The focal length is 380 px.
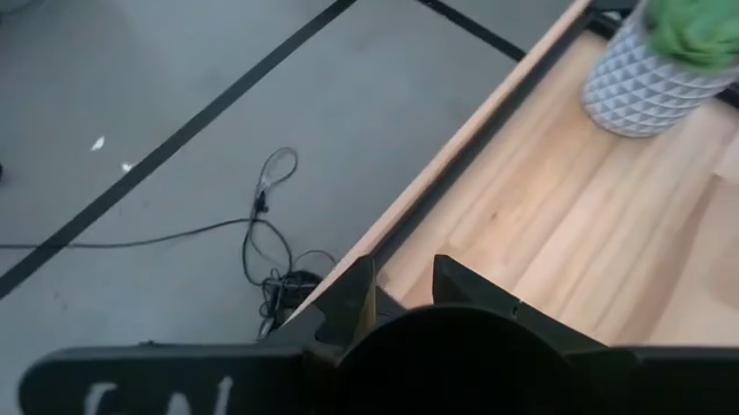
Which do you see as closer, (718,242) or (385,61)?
(718,242)

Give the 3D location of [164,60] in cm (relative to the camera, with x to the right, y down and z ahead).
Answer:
(-90.8, -65.8, 161.8)

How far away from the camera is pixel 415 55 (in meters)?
1.631

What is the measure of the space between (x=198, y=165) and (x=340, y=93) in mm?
633

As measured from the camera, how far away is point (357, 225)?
4.426 ft

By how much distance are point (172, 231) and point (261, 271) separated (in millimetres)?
367

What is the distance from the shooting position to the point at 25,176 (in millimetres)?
1415

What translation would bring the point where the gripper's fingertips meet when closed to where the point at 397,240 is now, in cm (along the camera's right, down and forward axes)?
(2.0, 1.6, 33.2)

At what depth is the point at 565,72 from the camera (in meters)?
0.539

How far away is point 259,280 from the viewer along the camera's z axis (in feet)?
4.191

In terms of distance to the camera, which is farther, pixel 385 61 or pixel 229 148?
pixel 385 61

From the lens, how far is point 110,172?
1423 mm

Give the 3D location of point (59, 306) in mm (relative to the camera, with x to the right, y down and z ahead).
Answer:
(-1056, 321, 1247)

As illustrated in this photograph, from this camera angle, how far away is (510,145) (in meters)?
0.496

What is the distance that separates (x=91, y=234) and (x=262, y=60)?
3.139ft

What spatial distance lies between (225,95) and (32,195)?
0.804 m

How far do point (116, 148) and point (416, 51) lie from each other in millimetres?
1299

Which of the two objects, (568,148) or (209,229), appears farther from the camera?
(209,229)

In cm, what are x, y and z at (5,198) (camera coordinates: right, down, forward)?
(-137.2, -4.5, 138.4)

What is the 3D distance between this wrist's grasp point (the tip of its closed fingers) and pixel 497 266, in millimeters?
358

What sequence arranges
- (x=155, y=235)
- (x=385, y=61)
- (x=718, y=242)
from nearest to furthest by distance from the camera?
(x=718, y=242), (x=155, y=235), (x=385, y=61)

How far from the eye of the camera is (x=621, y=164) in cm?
48.6

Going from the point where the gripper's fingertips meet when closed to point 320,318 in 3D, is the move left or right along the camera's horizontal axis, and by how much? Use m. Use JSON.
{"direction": "left", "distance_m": 0.020}

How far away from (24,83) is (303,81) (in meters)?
1.179

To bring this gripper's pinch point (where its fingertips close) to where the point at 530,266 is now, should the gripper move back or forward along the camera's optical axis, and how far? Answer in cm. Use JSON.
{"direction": "forward", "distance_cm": 32.8}

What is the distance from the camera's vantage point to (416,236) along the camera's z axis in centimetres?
45.1

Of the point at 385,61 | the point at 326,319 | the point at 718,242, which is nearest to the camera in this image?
the point at 326,319
